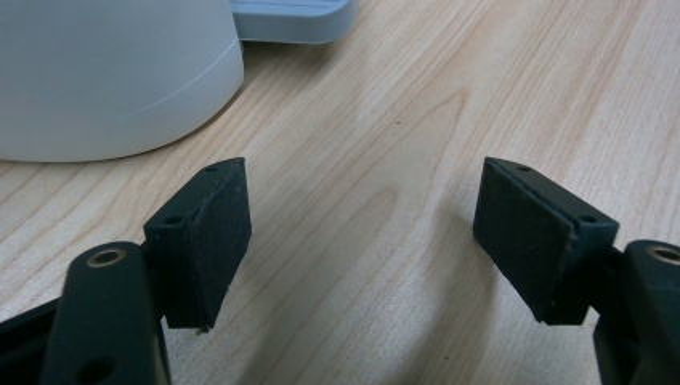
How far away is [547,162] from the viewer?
116 millimetres

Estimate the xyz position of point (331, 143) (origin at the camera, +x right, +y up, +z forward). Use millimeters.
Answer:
(-3, 17, 118)

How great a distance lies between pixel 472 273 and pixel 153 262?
81 millimetres

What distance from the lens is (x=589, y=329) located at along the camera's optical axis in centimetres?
9.3

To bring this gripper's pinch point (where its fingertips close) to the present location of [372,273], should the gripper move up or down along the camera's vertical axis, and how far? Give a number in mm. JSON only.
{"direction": "down", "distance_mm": 21}

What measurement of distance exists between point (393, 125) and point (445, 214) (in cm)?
3.6

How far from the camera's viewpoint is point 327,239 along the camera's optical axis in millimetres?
103

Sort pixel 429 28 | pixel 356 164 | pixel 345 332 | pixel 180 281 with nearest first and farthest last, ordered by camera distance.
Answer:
pixel 180 281, pixel 345 332, pixel 356 164, pixel 429 28

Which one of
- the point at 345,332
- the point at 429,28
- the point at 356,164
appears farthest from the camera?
the point at 429,28

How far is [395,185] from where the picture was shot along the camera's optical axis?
11.2cm

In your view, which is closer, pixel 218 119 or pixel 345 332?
pixel 345 332

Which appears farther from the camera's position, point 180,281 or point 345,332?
point 345,332

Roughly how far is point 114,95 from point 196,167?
31 millimetres

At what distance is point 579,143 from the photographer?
0.391ft

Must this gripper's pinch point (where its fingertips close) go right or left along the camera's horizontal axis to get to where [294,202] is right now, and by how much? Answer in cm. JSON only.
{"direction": "left", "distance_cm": 2.4}

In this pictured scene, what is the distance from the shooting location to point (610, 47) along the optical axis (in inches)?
5.48

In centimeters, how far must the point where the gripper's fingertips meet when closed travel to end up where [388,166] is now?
1.3

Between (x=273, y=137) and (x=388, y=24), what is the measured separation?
71 millimetres

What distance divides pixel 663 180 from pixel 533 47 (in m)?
0.066

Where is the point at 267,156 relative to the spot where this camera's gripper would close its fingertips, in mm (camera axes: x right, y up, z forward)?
(-34, 14, 4)

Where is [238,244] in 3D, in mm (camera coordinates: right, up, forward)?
(-25, -13, 85)

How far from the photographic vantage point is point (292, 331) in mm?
92

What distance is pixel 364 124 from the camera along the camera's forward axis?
122 mm

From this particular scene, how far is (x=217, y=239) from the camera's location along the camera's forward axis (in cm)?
7.5

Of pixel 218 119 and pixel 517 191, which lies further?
pixel 218 119

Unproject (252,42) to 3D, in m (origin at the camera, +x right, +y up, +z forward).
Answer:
(-0.035, 0.060, 0.137)
